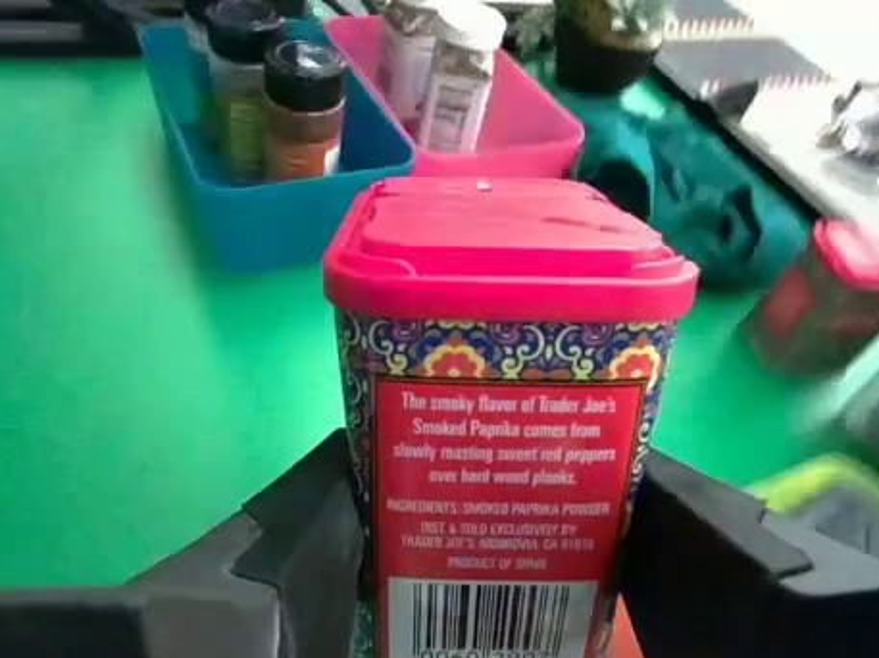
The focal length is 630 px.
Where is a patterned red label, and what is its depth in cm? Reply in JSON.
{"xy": [502, 453], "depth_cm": 7.8}
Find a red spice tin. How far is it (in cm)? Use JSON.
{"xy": [858, 279], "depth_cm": 34.0}
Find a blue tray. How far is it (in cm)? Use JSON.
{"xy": [268, 224], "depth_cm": 34.6}
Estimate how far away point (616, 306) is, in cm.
7.1
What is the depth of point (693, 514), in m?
0.074
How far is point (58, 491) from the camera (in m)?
0.272
